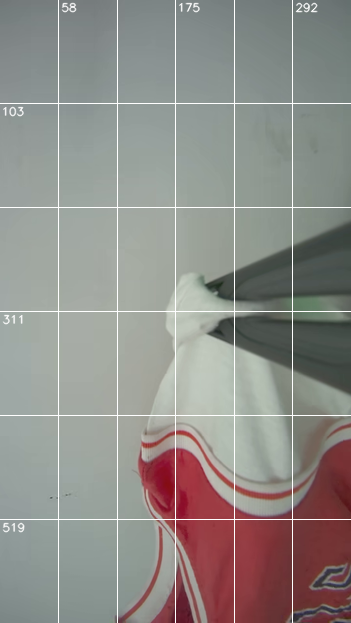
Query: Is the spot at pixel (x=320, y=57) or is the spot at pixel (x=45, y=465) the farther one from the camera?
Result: The spot at pixel (x=320, y=57).
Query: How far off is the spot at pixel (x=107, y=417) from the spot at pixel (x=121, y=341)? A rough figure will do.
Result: About 0.14 m.
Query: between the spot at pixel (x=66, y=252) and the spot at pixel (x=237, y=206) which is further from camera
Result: The spot at pixel (x=237, y=206).
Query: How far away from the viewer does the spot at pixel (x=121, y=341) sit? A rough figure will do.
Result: About 0.41 m.
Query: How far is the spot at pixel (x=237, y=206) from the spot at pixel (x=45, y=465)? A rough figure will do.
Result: About 0.58 m.
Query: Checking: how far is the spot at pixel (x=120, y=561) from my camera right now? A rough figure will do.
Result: About 0.45 m.
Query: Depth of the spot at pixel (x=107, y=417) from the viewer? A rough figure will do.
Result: About 0.42 m.
